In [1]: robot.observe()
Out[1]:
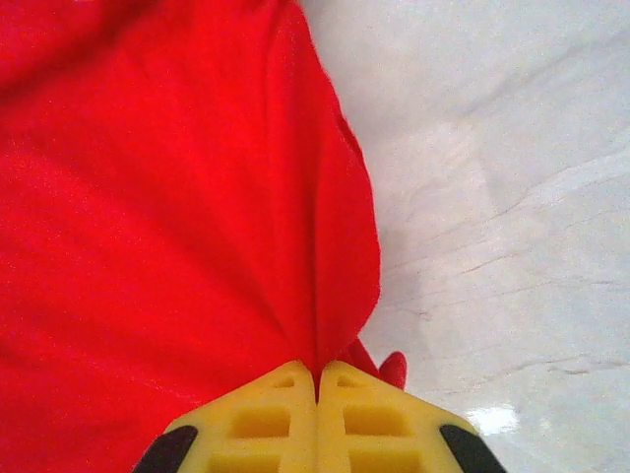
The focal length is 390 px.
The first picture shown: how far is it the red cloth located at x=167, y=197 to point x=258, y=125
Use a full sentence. Measured in 3D, the distance from the red cloth located at x=167, y=197 to point x=258, y=125 is 3 in.
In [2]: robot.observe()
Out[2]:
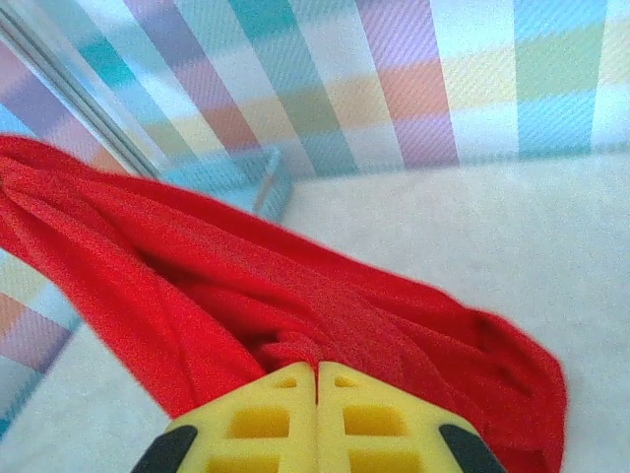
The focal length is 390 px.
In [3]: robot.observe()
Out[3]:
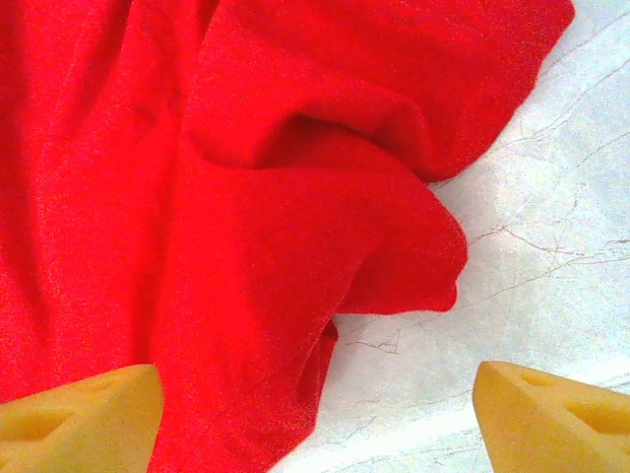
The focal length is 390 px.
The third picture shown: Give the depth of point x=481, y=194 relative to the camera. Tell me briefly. The distance from the camera to point x=481, y=194 is 6 in.
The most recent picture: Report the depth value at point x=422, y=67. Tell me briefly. Looking through the camera, point x=422, y=67 is about 5 in away.
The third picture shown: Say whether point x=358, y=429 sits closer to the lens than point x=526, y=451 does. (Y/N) N
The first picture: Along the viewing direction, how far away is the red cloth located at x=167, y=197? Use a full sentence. Seen from the camera, the red cloth located at x=167, y=197 lies at a depth of 10 in.
